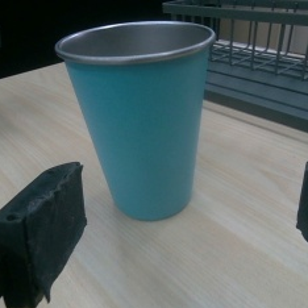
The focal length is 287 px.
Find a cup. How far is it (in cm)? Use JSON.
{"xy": [140, 117], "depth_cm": 14.5}
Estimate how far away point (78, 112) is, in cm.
34.9
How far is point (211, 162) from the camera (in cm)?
25.2
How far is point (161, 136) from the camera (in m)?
0.15
